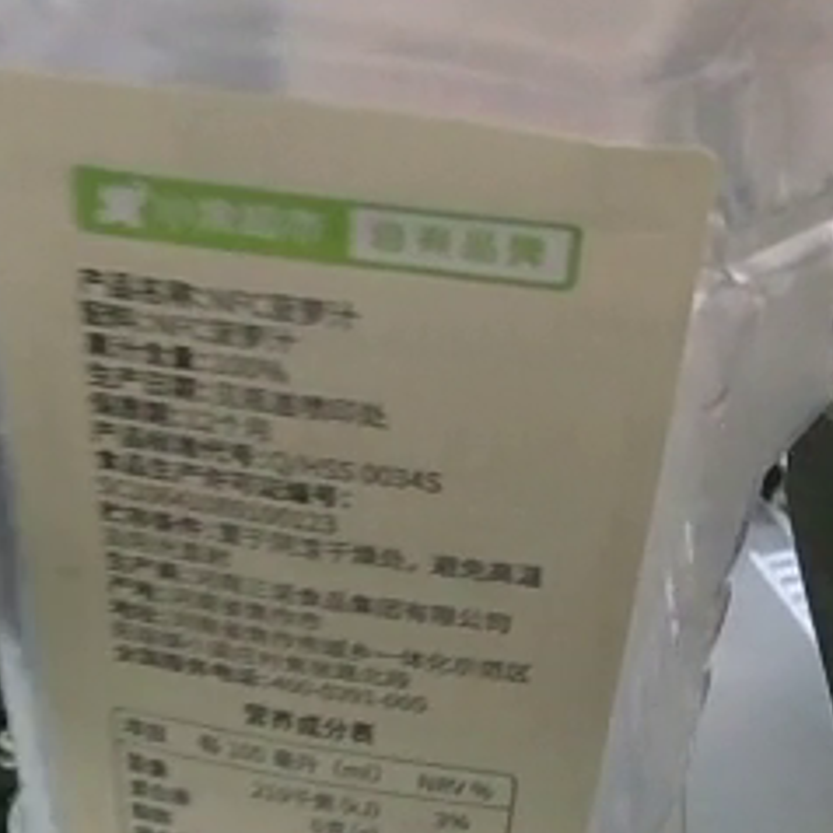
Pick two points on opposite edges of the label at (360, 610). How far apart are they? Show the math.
True span ~ 5.2 cm
Opposite edges: (19, 578), (625, 636)
Span in pixels = sqrt((625 - 19)**2 + (636 - 578)**2) = 609 px
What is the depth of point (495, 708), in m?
0.116
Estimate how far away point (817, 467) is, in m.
0.136
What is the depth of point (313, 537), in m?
0.109
